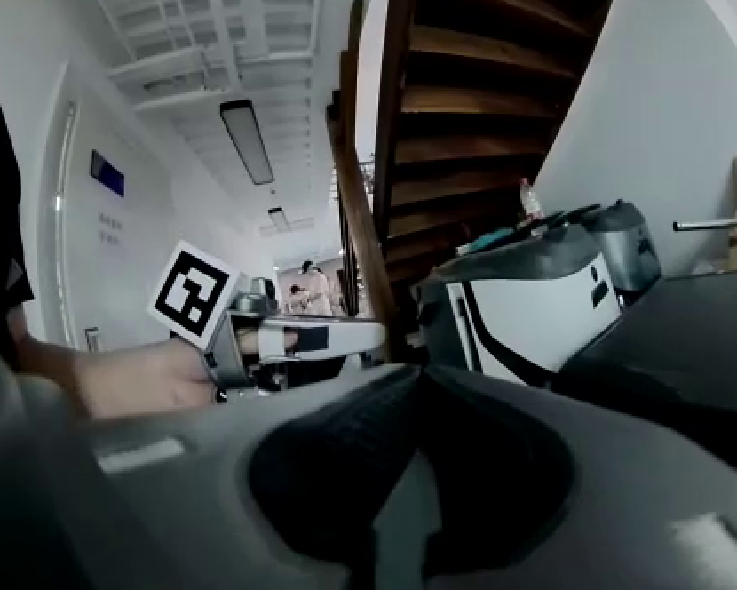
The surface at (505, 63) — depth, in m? Estimated at 0.892 m.
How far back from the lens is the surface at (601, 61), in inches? I'd say 32.7 in.
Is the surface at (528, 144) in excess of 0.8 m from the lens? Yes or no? yes
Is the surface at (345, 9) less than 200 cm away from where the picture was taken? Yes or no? yes
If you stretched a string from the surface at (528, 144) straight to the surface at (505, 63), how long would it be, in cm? Straight line: 74.2 cm.
